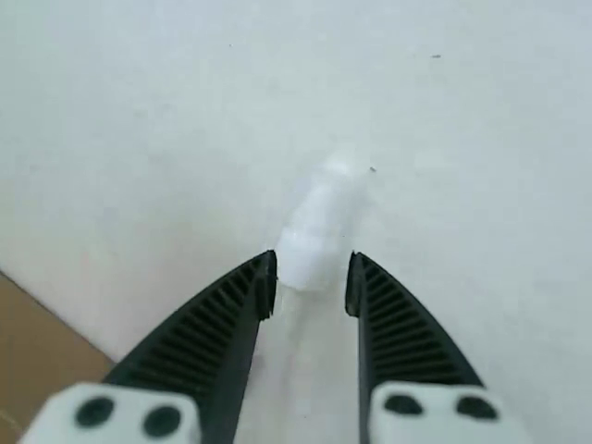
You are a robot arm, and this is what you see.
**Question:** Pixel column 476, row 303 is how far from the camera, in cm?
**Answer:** 16.5 cm

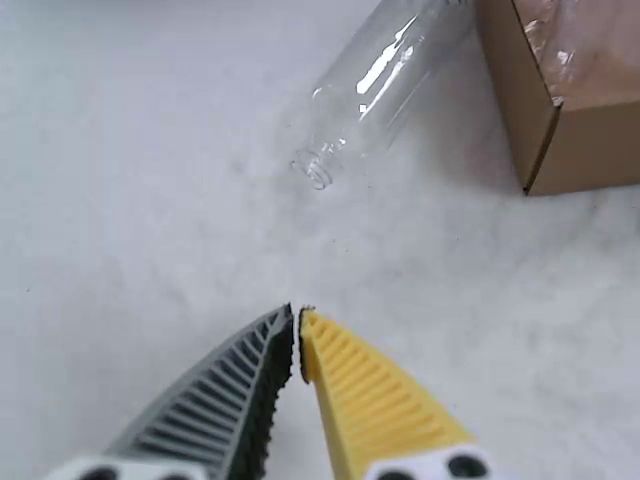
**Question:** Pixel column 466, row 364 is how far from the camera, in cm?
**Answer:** 17.0 cm

